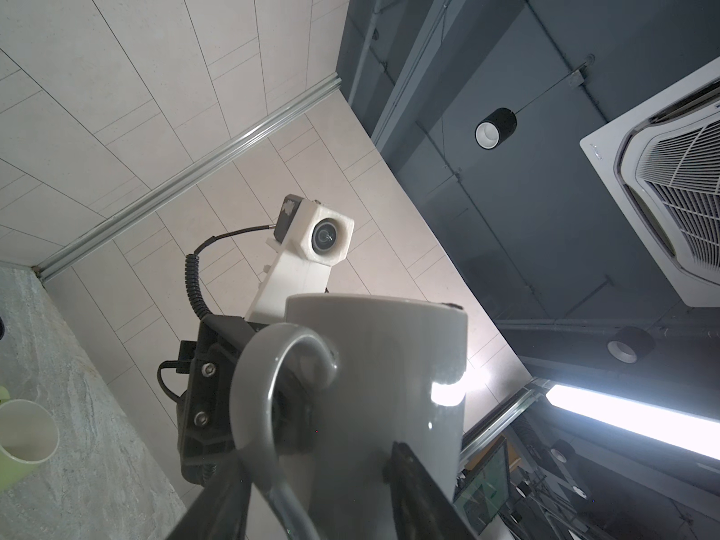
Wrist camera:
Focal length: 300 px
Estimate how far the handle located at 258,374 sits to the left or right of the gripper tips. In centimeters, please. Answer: left by 1.6
